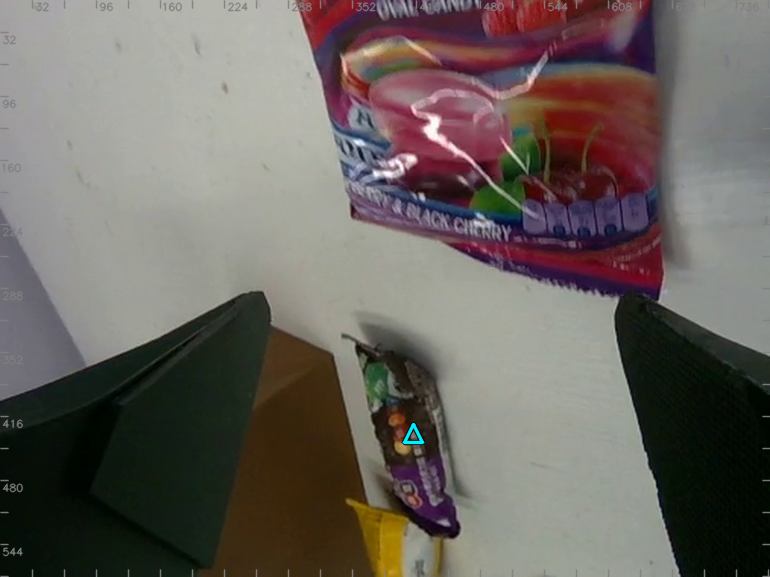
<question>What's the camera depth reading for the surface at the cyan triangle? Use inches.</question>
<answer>12.2 in</answer>
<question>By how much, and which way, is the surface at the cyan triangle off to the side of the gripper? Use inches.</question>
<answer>Left: 0.6 in</answer>
